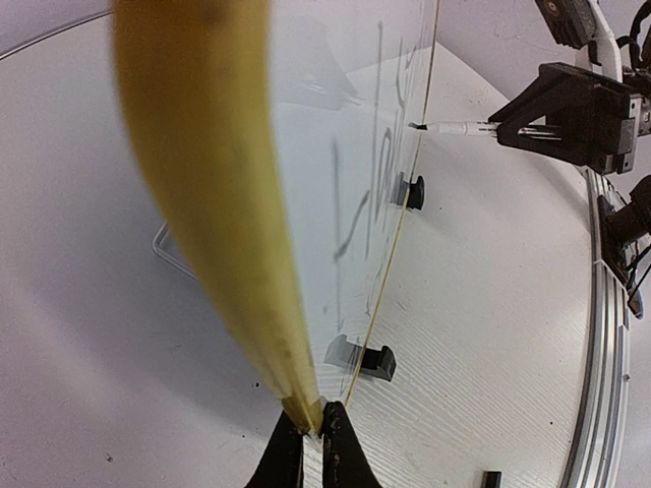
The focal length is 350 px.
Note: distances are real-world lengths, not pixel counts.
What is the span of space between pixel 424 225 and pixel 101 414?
0.943 ft

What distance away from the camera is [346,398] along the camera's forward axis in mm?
200

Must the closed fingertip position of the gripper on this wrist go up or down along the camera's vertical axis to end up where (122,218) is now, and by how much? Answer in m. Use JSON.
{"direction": "up", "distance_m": 0.065}

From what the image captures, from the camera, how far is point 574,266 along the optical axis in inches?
14.91

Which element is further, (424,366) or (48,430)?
(424,366)

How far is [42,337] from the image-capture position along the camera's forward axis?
0.15m

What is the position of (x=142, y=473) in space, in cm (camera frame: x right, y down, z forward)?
(-9.4, 12.8, 14.1)

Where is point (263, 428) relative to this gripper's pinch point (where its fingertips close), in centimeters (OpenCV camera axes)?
(-3.1, 5.8, 8.4)

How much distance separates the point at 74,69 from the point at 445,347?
421 mm

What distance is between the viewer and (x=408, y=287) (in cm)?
26.3

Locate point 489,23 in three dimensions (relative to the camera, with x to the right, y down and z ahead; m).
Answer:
(0.338, -0.418, 0.530)

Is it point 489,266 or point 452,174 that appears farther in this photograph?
point 452,174

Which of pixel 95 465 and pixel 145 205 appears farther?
pixel 145 205

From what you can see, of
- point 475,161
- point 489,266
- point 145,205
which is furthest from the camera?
point 475,161

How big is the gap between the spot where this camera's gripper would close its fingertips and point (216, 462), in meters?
0.11

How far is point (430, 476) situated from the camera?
190mm

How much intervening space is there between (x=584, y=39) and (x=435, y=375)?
10.44 inches

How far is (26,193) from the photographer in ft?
0.62

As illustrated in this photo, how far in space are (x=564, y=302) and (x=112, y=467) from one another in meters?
0.45

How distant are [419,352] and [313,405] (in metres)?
0.18

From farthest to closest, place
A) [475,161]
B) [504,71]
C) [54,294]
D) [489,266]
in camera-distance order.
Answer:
[504,71] → [475,161] → [489,266] → [54,294]

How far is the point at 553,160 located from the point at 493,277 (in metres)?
0.39

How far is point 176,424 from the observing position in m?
0.16

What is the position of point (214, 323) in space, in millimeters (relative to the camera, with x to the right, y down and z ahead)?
(-62, 52, 199)

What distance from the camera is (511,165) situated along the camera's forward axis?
1.422 ft

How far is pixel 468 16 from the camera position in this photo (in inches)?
21.47

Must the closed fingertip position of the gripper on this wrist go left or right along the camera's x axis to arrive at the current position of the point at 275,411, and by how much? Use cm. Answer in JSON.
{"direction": "left", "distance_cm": 2.5}
